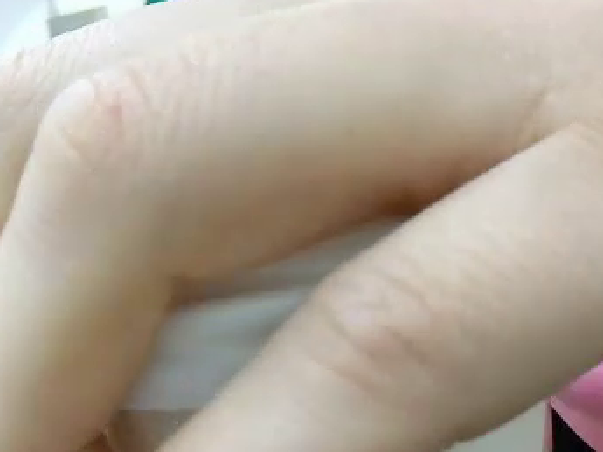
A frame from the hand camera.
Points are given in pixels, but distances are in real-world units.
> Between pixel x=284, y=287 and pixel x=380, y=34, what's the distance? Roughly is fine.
1 inch.
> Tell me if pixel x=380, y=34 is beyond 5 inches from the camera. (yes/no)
No.
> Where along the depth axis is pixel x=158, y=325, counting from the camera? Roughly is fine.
3 inches.
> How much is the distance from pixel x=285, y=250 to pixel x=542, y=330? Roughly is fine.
1 inch.
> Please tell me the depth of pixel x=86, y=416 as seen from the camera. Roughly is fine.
3 inches.
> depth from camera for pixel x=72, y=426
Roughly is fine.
3 inches.
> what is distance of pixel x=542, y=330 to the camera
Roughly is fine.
2 inches.
